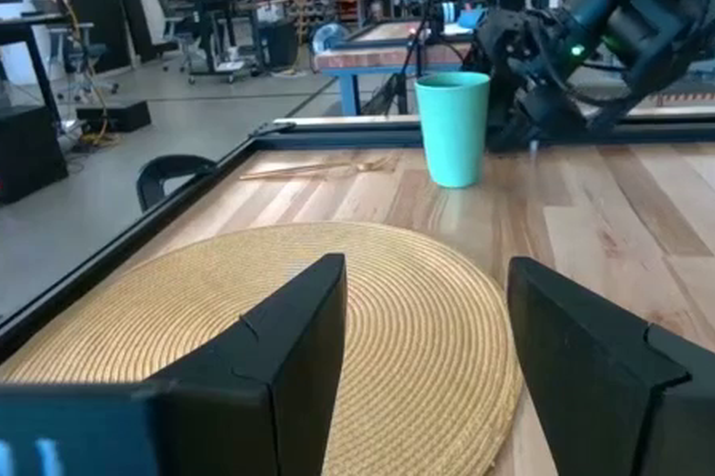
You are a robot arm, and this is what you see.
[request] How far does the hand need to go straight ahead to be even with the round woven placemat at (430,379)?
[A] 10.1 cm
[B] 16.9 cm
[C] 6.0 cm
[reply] B
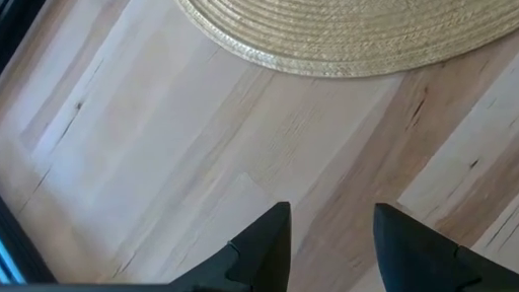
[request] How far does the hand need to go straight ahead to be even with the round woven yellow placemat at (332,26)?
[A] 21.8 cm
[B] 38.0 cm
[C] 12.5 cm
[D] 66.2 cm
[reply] C
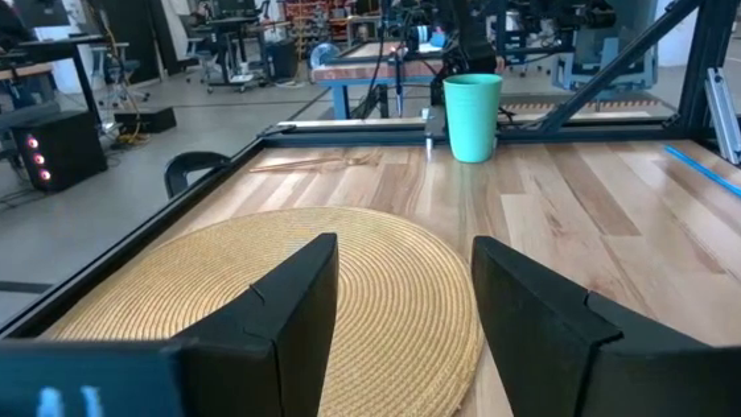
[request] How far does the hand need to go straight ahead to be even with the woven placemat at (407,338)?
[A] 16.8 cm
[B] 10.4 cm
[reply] A
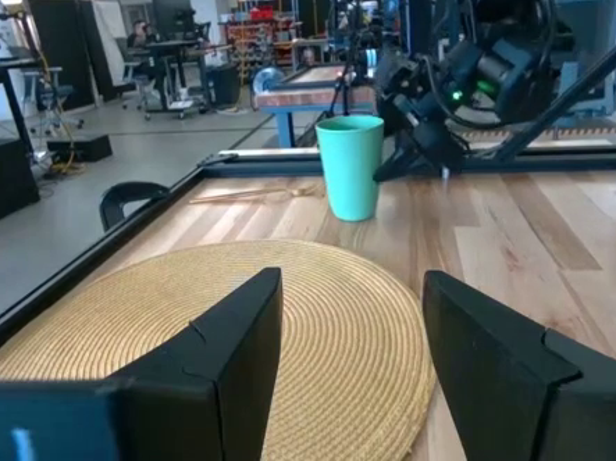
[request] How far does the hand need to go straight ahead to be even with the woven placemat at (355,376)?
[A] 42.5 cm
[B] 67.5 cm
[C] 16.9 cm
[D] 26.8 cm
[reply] C
